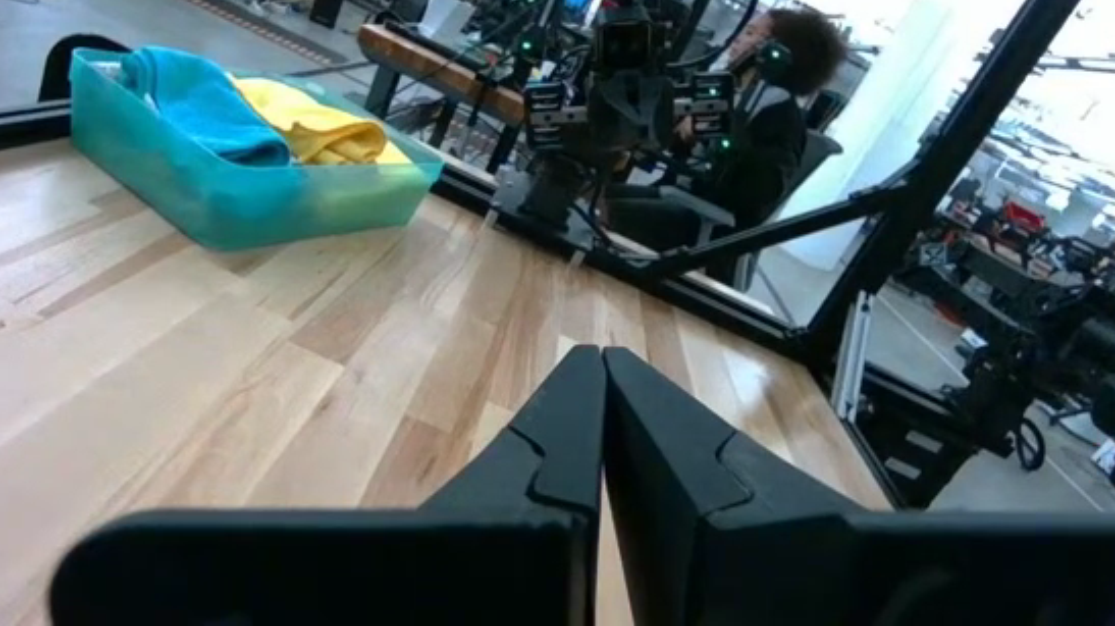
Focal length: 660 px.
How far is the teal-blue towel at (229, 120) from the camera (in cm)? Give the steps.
Physical size ≈ 13.9 cm
Edges: (137, 51), (287, 164)
Size in pixels = √((287 − 137)² + (164 − 51)²) = 188 px
Depth = focal length × physical size ÷ size in pixels = 660 × 13.9 ÷ 188 = 48.8 cm
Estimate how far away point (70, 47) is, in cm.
56.8
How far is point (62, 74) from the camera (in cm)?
57.6
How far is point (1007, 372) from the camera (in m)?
0.79
